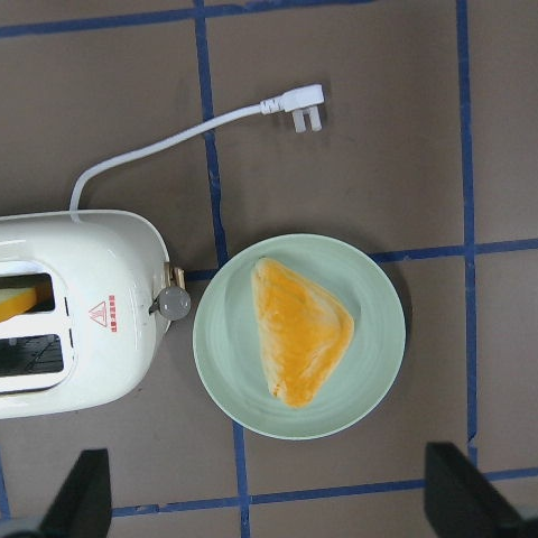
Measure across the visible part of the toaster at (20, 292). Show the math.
True span: about 13.6 cm
Endpoints: (14, 217), (32, 415)
Apparent span = sqrt((32 - 14)^2 + (415 - 217)^2) = 199 px
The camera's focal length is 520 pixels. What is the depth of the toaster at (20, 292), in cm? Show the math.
Distance from the camera = focal length * true span / apparent span = 520 * 13.6 / 199 = 35.5 cm
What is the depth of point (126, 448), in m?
0.523
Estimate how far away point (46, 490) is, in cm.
52.8
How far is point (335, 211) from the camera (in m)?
0.493
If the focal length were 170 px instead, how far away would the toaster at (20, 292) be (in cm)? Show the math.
Distance from the camera = focal length * true span / apparent span = 170 * 13.6 / 199 = 11.6 cm
